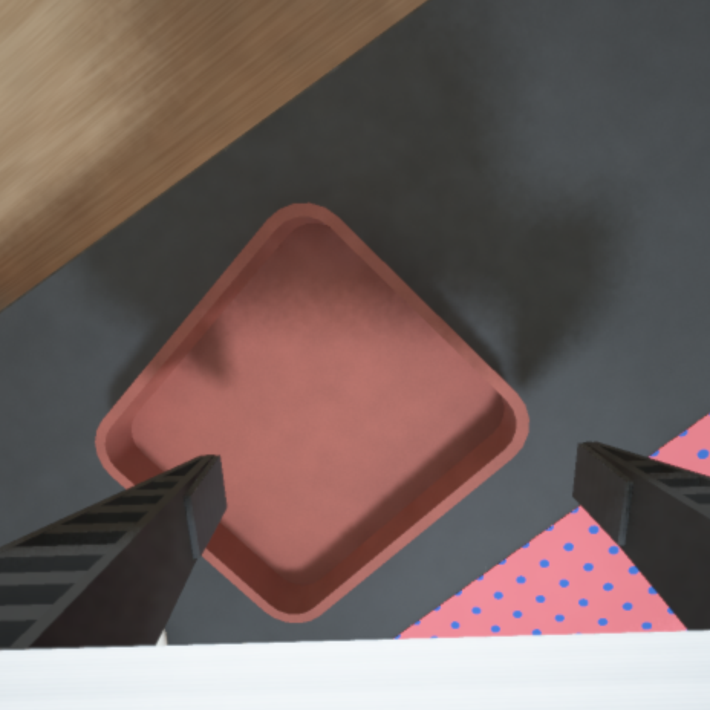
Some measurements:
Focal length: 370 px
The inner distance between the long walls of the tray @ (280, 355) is 0.108m.
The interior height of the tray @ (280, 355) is 0.015m.
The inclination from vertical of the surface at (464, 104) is 90°.
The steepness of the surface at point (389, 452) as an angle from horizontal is 0°.
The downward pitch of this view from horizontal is 77°.
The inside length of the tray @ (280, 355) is 0.126m.
